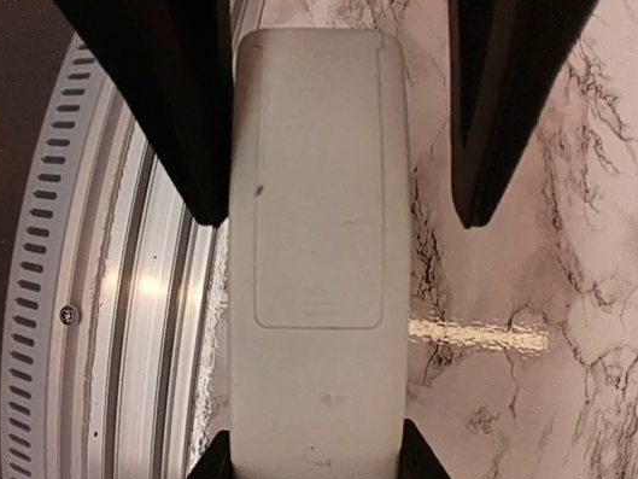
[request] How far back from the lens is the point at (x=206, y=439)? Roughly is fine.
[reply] 19 cm
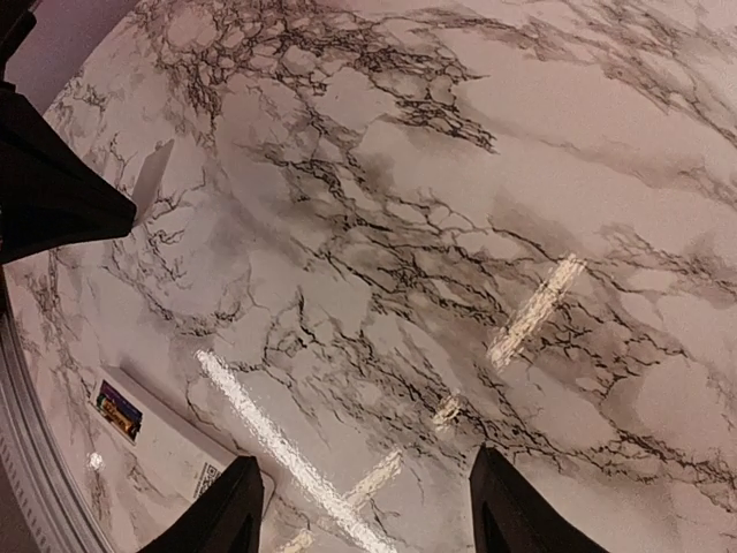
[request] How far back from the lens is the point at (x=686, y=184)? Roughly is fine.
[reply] 17 cm
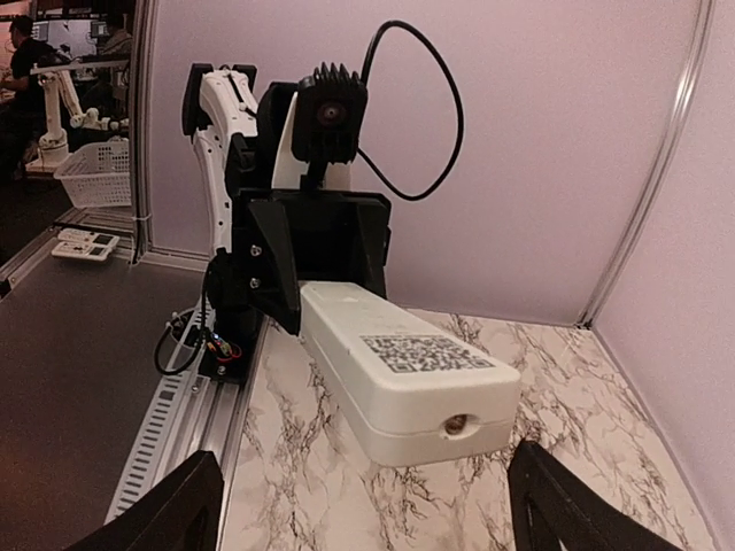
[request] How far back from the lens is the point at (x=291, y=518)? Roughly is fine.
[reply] 36 cm
